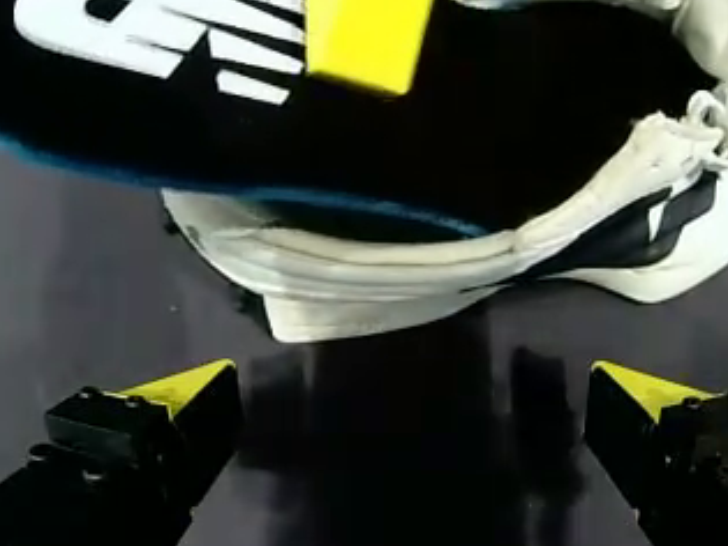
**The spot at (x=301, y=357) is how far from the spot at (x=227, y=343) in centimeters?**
3.2 cm

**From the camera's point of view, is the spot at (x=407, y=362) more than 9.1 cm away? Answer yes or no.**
yes

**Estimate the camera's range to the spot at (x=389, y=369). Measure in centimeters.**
19.3 cm

